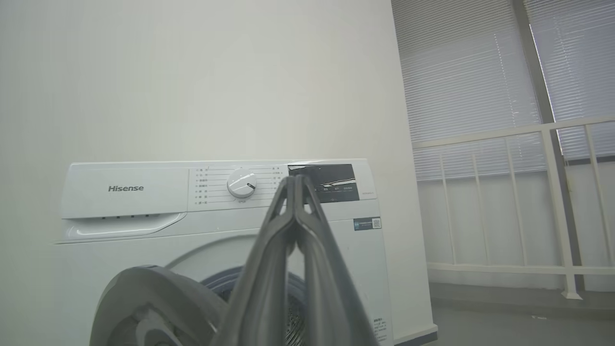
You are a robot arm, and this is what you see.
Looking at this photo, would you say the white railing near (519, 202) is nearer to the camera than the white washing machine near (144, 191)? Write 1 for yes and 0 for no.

0

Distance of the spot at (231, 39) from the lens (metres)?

1.062 m.

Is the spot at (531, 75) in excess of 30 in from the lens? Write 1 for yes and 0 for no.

1

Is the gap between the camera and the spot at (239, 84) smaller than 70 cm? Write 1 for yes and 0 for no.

0

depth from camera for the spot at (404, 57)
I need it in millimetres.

1810 mm or so.

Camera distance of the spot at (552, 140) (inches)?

Maybe 54.4 in.

